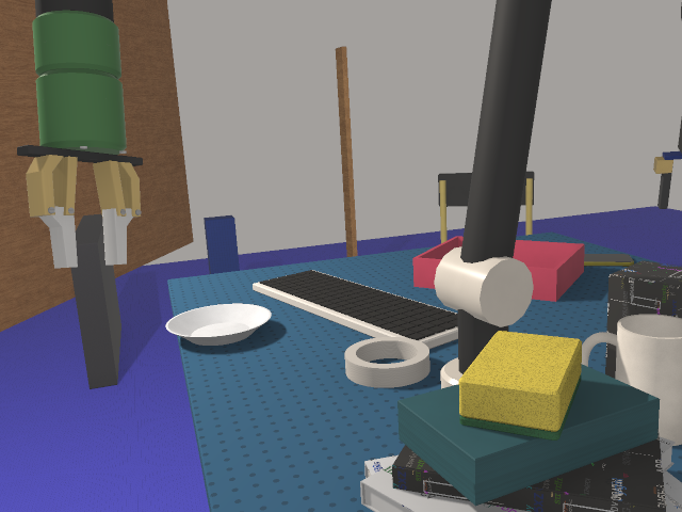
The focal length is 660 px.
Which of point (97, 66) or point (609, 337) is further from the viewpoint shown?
point (609, 337)

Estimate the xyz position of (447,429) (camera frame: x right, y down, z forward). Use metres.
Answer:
(0.074, 0.121, 0.461)

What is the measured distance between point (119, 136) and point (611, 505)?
42.8cm

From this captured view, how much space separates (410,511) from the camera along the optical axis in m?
0.464

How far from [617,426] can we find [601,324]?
18.71 inches

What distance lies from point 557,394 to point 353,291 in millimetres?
675

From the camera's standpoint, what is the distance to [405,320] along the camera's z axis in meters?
0.933

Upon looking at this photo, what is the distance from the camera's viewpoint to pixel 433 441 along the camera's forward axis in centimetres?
46.7

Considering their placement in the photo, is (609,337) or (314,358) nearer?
(609,337)

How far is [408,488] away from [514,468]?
85 mm

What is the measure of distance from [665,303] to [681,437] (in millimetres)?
129

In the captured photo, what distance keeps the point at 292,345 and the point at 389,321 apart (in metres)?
0.140

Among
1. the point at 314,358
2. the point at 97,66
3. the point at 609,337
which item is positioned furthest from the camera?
the point at 314,358

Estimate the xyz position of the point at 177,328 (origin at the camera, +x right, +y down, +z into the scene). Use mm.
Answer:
(-236, 104, 967)

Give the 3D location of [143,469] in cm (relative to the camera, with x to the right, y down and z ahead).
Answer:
(-67.1, 72.7, 228.0)

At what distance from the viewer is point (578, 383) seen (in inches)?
19.96

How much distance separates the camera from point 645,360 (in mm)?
584

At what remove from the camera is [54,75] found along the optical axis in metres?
0.473

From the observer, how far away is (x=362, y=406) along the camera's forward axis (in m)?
0.714

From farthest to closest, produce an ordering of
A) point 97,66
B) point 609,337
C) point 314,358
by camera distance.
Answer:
point 314,358
point 609,337
point 97,66

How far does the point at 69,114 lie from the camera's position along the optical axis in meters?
0.473

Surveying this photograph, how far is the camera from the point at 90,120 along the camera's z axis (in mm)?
477
